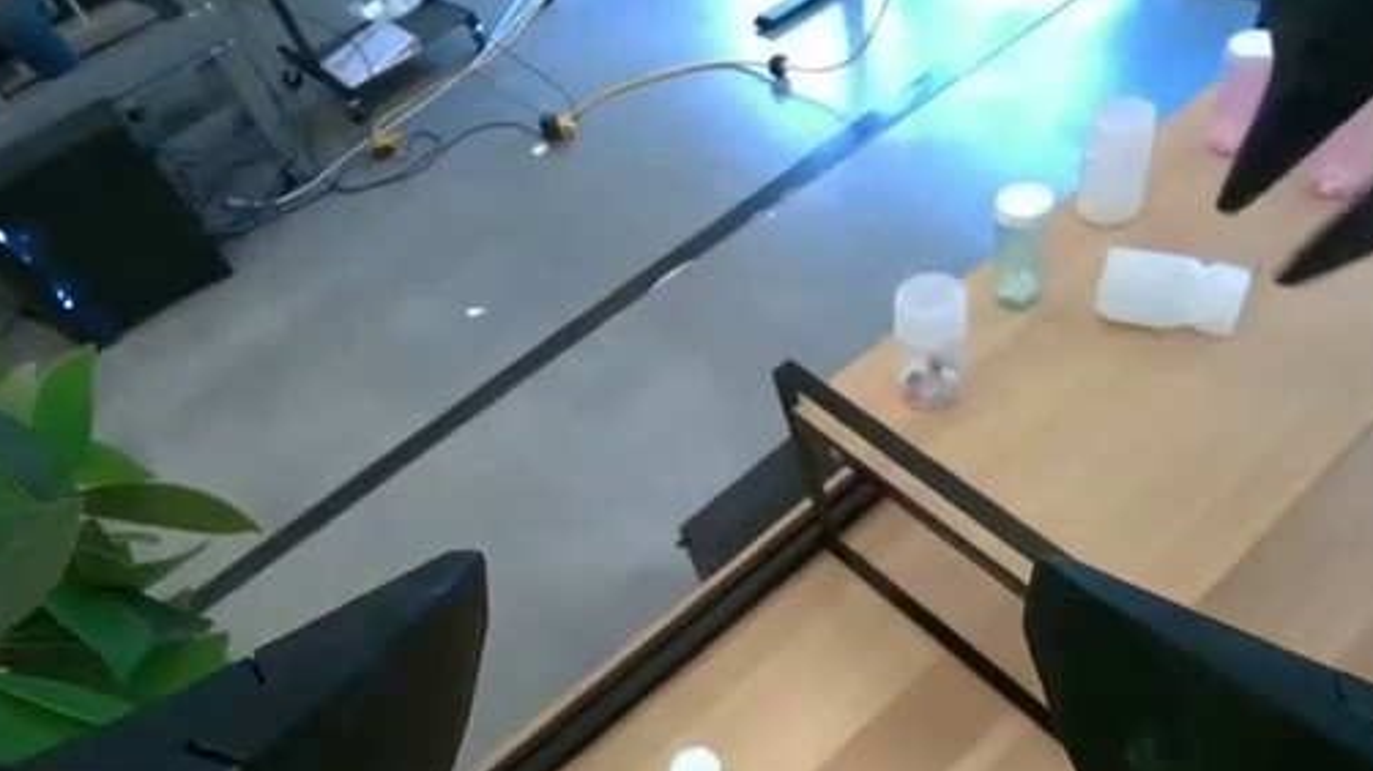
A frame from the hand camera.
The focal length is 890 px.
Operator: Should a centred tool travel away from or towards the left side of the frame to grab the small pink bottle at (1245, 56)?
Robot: Away from.
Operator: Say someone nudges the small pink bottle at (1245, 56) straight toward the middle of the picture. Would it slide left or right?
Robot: Left.
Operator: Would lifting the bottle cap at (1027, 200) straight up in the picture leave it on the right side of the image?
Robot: Yes.
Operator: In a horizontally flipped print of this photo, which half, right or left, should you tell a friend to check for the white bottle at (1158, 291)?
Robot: Left.
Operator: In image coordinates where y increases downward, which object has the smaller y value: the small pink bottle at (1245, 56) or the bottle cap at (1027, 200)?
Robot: The small pink bottle.
